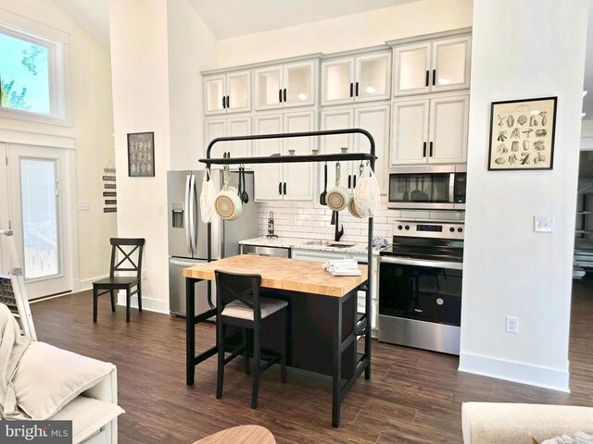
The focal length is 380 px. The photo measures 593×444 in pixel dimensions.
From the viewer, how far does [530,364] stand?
3062 mm

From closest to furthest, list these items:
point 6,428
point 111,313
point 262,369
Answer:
point 6,428, point 262,369, point 111,313

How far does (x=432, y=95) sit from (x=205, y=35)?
3117 millimetres

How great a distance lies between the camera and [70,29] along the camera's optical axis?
17.9 feet

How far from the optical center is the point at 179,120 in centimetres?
469

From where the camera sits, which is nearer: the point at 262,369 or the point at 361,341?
the point at 262,369

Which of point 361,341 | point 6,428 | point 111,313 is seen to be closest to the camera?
point 6,428

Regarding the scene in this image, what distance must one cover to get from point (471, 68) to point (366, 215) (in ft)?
5.48

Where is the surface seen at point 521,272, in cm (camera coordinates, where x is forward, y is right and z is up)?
(306, 181, -41)

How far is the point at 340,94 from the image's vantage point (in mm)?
4246

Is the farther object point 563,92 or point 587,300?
point 587,300

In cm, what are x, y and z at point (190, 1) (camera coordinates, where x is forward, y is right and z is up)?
(476, -133, 277)

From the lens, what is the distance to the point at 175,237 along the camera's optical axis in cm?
459

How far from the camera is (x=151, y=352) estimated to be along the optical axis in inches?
142

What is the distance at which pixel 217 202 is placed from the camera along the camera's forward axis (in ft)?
10.1

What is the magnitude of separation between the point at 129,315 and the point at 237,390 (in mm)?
2168

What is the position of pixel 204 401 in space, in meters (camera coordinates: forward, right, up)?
(2.77, -0.67, -1.31)

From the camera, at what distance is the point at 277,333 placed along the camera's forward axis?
3.14 m

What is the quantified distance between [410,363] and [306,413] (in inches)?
47.8

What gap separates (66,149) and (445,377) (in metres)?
5.62

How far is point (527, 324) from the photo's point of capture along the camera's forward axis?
3064 millimetres

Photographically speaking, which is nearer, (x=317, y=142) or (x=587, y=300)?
(x=317, y=142)

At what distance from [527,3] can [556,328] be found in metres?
2.54
